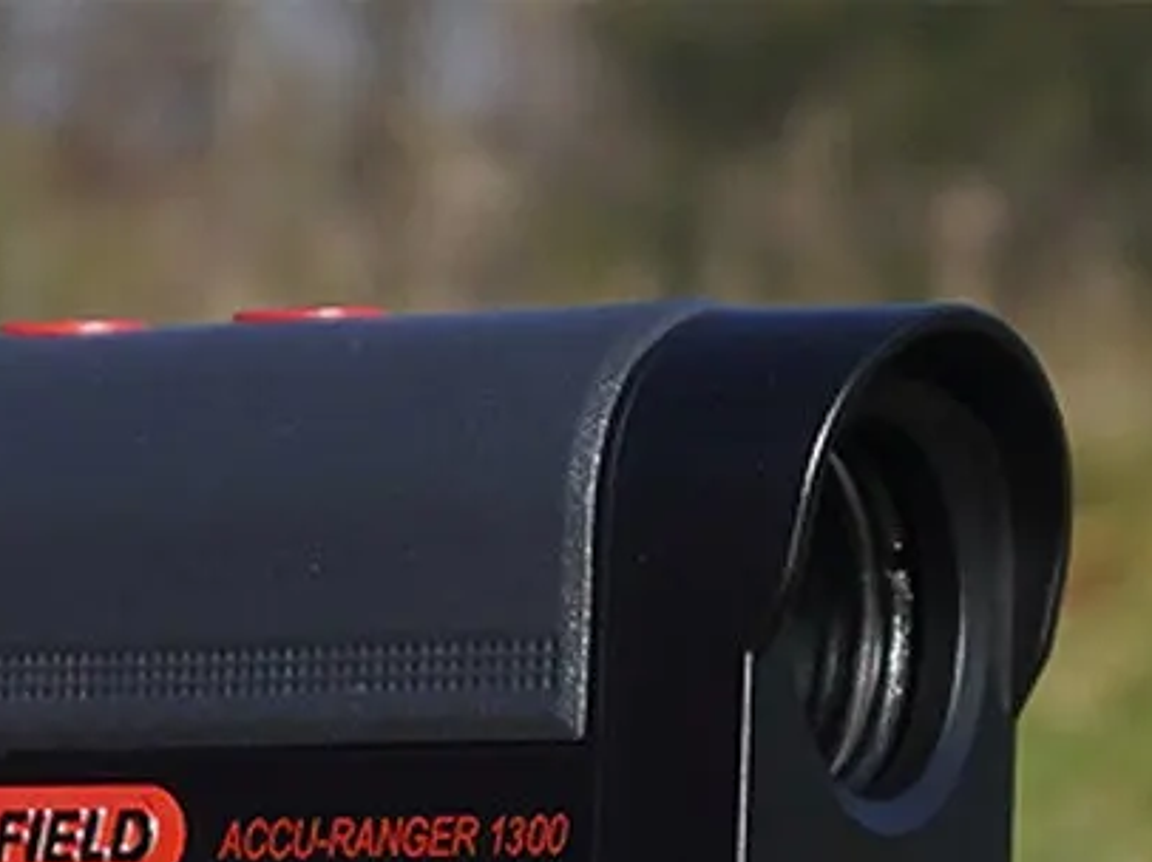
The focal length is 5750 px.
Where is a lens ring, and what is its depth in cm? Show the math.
Position in the image: (858, 619)
Edge pixels: (855, 438), (858, 792)
Size in pixels = √((858 − 855)² + (792 − 438)²) = 354 px
Real size ≈ 2.3 cm
Distance from the camera = focal length × real size ÷ size in pixels = 5750 × 2.3 ÷ 354 = 37.4 cm
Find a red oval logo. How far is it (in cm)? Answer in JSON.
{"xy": [18, 837], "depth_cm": 36.4}
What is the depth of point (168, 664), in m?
0.359
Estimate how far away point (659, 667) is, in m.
0.344
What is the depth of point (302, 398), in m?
0.362
